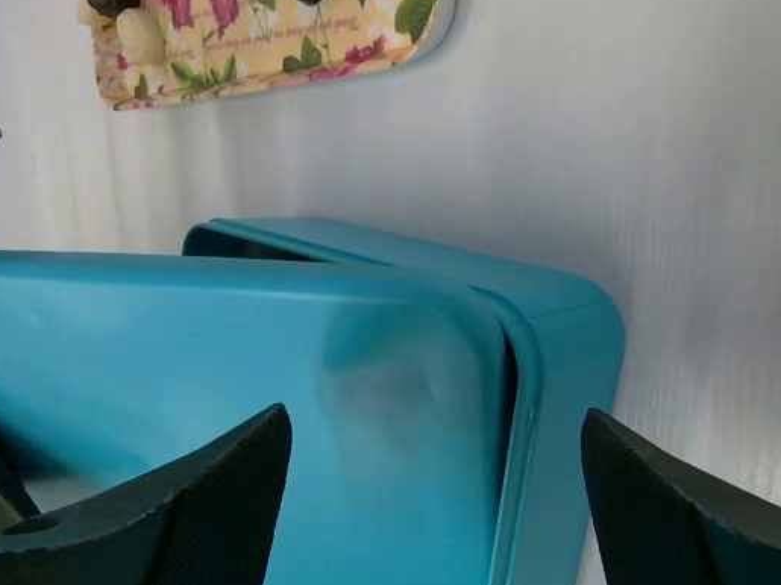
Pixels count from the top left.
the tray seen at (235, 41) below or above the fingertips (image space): Above
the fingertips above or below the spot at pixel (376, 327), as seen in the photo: Below
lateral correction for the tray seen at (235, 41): Left
